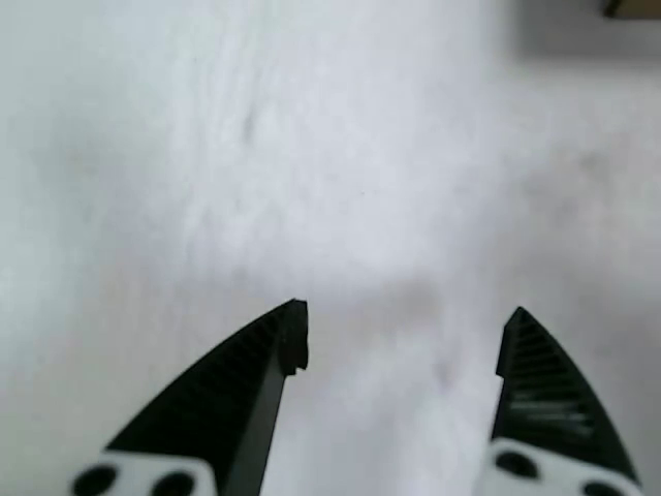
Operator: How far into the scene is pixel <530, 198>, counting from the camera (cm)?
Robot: 15.3
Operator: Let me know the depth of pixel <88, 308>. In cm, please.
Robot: 16.1
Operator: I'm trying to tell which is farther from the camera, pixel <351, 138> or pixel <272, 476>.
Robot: pixel <351, 138>
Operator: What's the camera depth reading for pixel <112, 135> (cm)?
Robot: 17.6
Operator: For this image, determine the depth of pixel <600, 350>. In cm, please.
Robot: 14.0
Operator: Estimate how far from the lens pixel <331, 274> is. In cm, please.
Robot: 15.4
